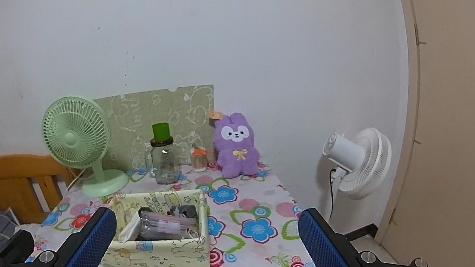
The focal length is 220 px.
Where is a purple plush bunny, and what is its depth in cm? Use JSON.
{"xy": [233, 139], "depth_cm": 69.0}
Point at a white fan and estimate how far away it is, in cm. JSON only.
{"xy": [362, 159], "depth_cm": 66.0}
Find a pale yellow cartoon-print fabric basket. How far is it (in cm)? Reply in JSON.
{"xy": [185, 257], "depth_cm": 31.7}
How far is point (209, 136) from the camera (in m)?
0.80
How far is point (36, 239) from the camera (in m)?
0.41
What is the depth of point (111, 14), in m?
0.61
